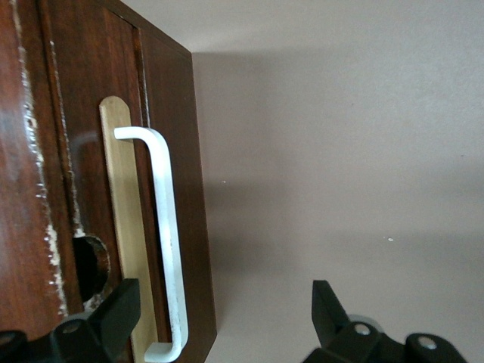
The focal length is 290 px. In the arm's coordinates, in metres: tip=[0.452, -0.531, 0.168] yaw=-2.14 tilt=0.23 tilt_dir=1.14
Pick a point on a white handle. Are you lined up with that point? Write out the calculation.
White handle: pixel (165, 243)
Spot straight below the gripper: (270, 220)
Offset right in the image: about -0.048 m
Offset up in the image: about 0.021 m, ignoring height (the point only appears below the landing spot because of the viewpoint)
Image right, in the arm's axes = (cos(yaw), sin(yaw)) = (cos(-2.14), sin(-2.14)) = (-0.539, -0.842)
Image up, in the arm's axes = (-sin(yaw), cos(yaw)) = (0.842, -0.539)
Move = offset right * image right + offset up * image up = -0.048 * (-0.539, -0.842) + 0.021 * (0.842, -0.539) = (0.044, 0.029) m
Target = tip + move = (0.452, -0.531) + (0.044, 0.029) = (0.496, -0.502) m
Length of the move = sqrt(0.044^2 + 0.029^2) = 0.053 m
Lined up (within 0.02 m)? 0.053 >= 0.02, so no
